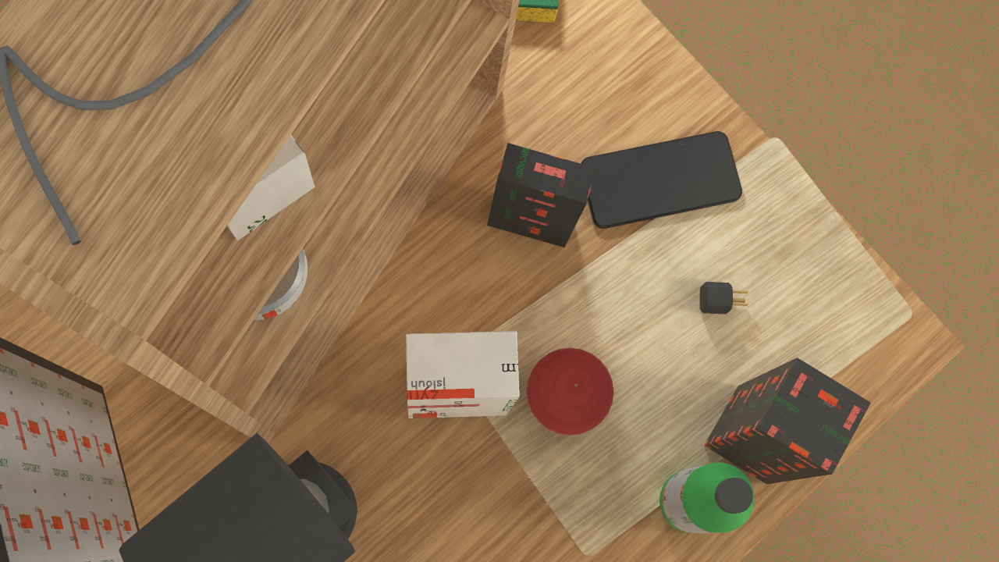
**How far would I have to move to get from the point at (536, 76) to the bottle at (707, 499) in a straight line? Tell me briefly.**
Around 1.6 ft, point to point.

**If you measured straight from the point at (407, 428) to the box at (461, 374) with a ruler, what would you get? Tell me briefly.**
Estimated: 0.6 ft.

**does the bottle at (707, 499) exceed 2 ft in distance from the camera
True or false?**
true

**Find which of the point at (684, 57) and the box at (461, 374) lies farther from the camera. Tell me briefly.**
The point at (684, 57) sits farther back.

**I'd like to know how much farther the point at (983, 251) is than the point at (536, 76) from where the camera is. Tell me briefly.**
Around 2.3 ft deeper.

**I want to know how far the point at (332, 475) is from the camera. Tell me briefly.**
That's 3.8 ft.

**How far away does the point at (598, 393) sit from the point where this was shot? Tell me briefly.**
I'd estimate 3.8 ft.

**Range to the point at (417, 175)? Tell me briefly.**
4.1 ft.

